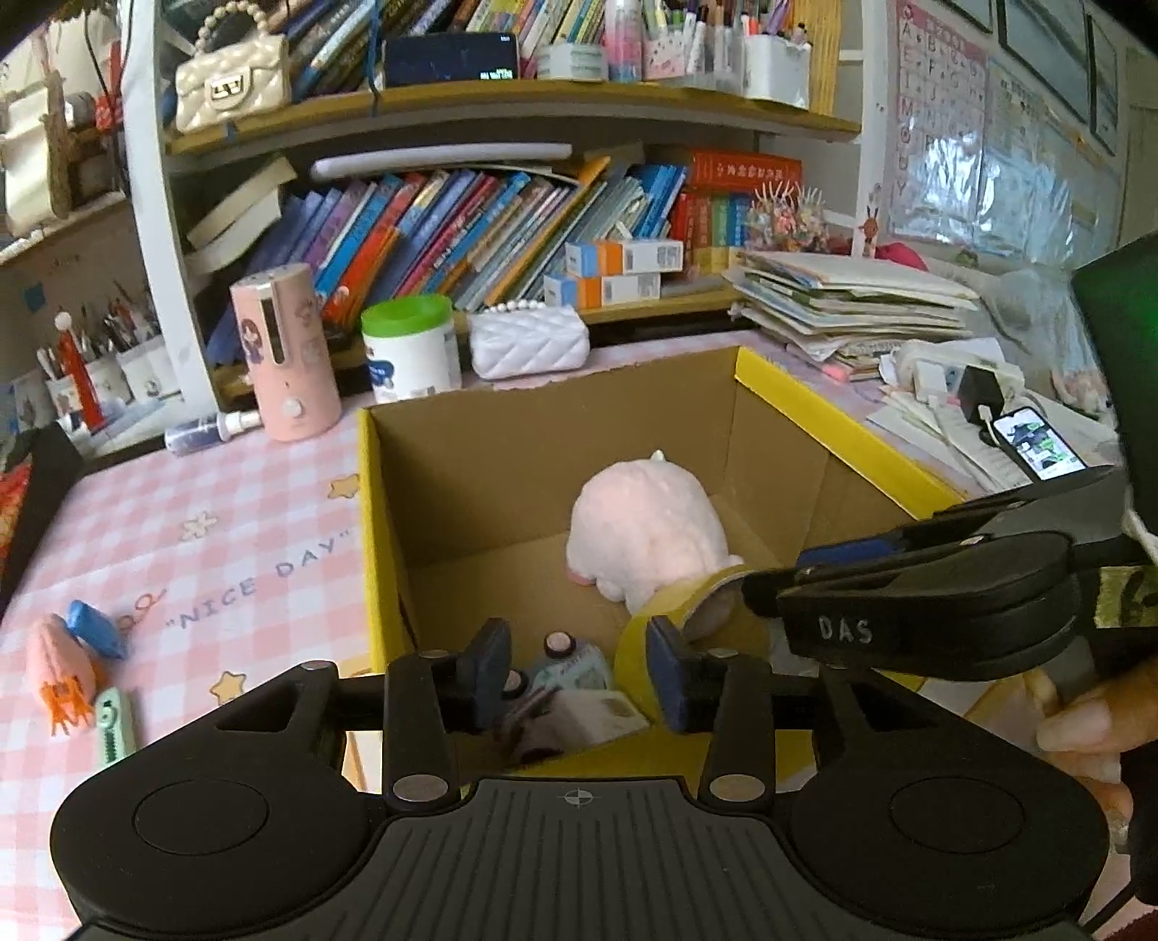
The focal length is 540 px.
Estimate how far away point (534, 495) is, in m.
0.337
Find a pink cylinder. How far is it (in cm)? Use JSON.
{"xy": [286, 348], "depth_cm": 42.9}
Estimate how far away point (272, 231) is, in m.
0.495
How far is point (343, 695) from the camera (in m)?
0.086
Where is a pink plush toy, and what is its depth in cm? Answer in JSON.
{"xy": [645, 529], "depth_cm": 27.0}
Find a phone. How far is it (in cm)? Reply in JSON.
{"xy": [1036, 442], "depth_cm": 41.1}
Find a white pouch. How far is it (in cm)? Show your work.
Location: (529, 341)
Opposite edges: (469, 347), (588, 331)
Size in the image = √((588 − 469)² + (347 − 331)²) = 120 px
True size ≈ 12.6 cm
Distance = focal length × true size ÷ size in the image = 540 × 12.6 ÷ 120 = 56.7 cm
